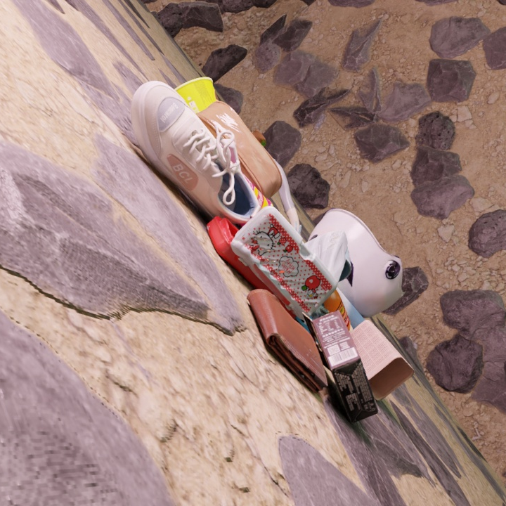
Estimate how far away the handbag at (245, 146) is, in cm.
121.1
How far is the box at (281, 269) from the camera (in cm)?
91.8
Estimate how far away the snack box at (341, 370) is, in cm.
88.7
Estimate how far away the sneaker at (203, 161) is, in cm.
86.1
